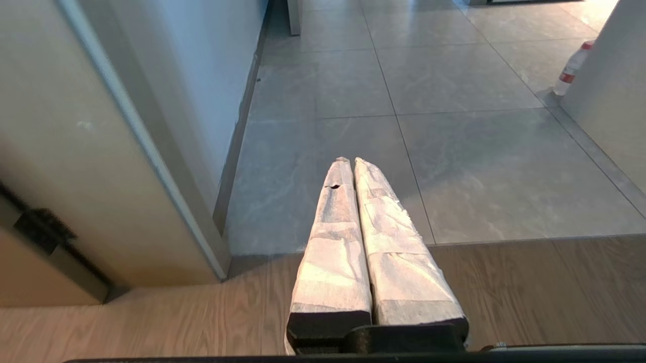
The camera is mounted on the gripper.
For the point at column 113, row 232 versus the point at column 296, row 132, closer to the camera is the point at column 113, row 232.
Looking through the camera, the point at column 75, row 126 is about 47.6 centimeters away.
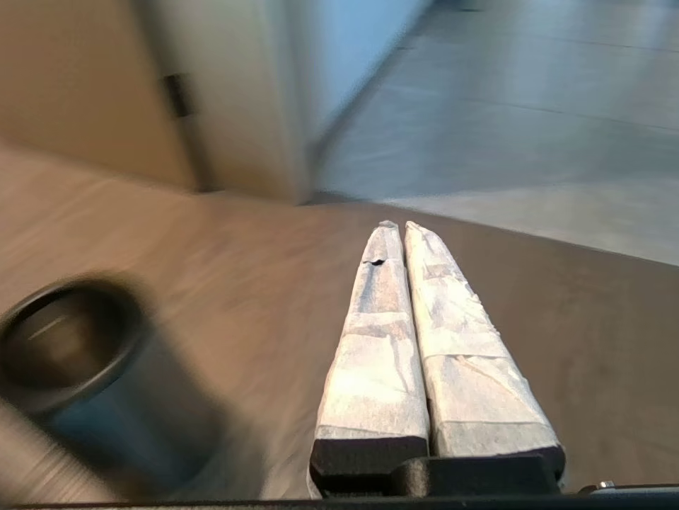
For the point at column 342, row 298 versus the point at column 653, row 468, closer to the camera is the point at column 653, row 468.
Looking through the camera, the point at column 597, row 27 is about 188.5 centimeters away.
